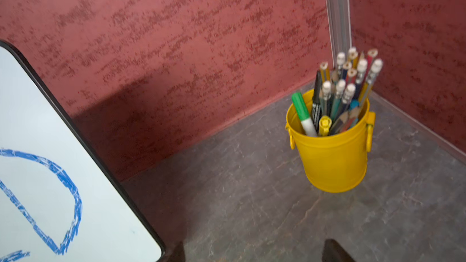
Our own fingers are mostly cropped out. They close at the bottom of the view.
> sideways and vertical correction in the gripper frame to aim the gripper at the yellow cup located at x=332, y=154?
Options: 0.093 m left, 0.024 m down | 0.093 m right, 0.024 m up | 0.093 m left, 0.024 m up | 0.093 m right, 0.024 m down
0.093 m right, 0.024 m down
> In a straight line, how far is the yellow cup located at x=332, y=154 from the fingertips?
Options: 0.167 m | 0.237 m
0.167 m
